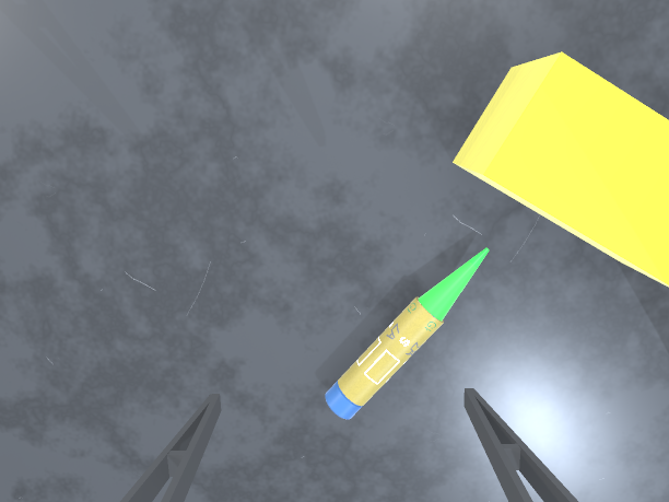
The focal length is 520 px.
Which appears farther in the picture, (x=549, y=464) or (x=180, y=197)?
(x=549, y=464)

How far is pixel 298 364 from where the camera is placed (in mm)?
263

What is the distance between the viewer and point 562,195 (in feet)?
0.605

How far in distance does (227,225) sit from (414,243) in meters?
0.089

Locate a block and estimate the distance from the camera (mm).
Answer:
(586, 162), 181 mm

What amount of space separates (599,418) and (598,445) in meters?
0.016

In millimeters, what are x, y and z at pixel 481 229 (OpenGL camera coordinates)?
(69, 10, -244)

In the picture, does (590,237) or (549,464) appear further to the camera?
(549,464)

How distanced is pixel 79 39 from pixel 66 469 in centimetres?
22.1

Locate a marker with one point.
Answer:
[398,342]

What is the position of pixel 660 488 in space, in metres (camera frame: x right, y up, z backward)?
(0.175, -0.127, -0.277)

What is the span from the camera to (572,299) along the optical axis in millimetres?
251

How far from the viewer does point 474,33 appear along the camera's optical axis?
0.223 metres

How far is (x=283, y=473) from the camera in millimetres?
279

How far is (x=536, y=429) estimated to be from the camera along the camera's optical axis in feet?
0.884

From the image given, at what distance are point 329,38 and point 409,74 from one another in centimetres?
3.8

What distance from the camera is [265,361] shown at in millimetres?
263

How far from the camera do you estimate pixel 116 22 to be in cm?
22.5

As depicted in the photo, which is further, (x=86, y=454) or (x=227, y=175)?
(x=86, y=454)
